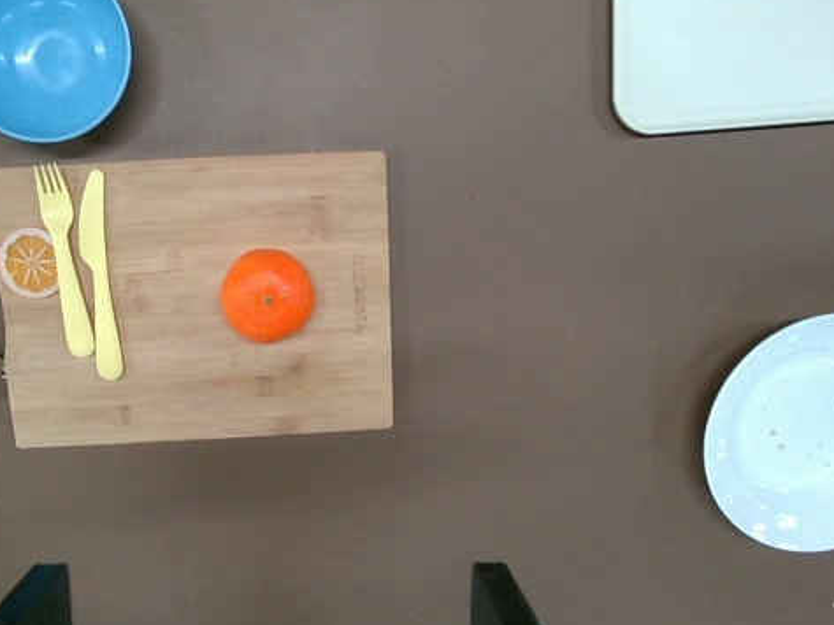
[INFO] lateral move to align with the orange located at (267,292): 2.7 cm to the left
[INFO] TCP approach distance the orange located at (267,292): 35.8 cm
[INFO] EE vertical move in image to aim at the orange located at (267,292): up
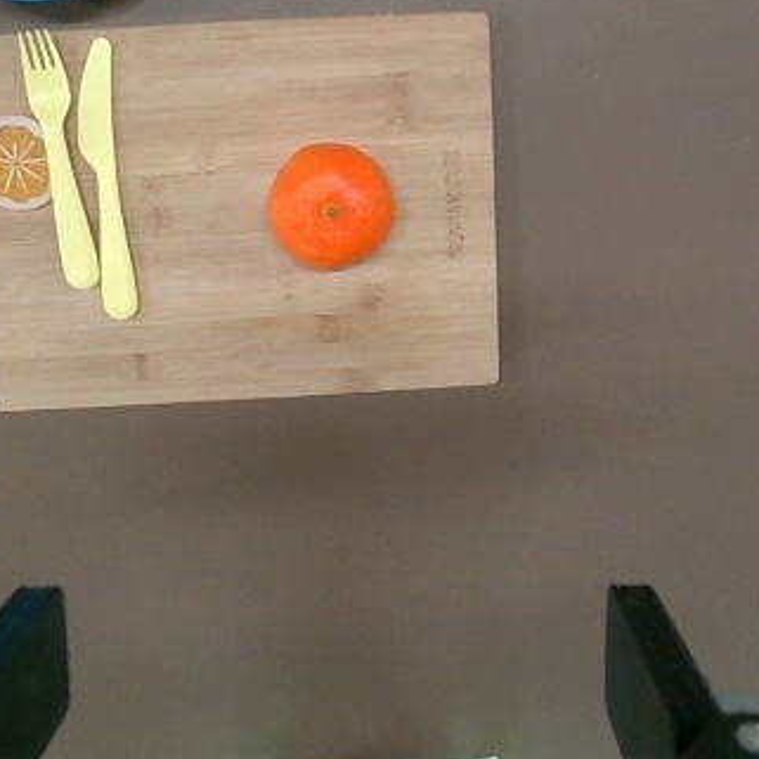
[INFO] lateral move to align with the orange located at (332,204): 2.7 cm to the left
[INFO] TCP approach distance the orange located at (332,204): 36.3 cm
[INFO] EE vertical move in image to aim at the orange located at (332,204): up
